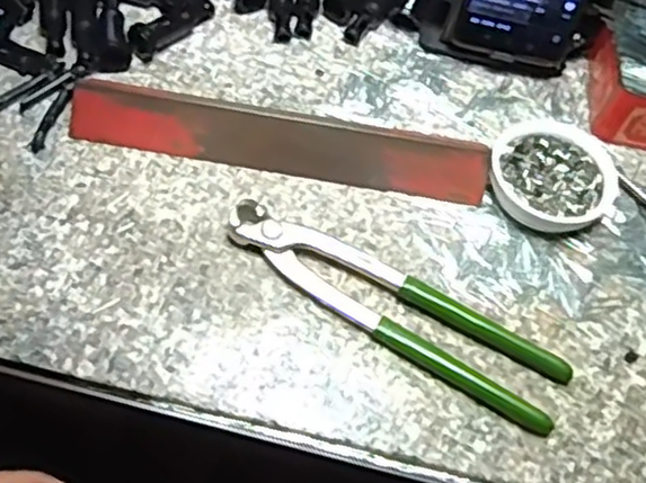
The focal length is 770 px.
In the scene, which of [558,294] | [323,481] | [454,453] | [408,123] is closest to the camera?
[454,453]

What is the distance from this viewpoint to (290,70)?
53.0 centimetres

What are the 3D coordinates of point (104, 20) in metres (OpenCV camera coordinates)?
(-0.152, -0.154, 0.515)

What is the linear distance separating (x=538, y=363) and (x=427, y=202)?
11.3cm

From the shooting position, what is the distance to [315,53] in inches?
21.24

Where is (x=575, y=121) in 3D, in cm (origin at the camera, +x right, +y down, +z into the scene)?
(17.2, -8.4, 53.5)

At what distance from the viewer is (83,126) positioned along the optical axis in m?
0.479

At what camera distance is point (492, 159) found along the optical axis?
47.9cm

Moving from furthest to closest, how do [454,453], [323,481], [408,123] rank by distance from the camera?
[323,481], [408,123], [454,453]

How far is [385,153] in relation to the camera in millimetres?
481

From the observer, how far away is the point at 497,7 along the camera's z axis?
51.4cm

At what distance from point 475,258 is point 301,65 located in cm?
18.1

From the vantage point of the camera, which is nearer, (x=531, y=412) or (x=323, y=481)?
(x=531, y=412)

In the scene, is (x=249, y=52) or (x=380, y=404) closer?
(x=380, y=404)

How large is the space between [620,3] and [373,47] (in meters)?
0.171

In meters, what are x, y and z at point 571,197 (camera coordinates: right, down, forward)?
(0.150, -0.028, 0.481)

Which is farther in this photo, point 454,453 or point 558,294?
point 558,294

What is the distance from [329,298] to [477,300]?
85 mm

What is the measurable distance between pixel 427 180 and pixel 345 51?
0.125 m

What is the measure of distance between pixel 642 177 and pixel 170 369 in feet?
1.066

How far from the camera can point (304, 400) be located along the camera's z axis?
416mm

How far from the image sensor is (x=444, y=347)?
1.441 ft

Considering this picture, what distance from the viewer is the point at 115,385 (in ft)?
1.341
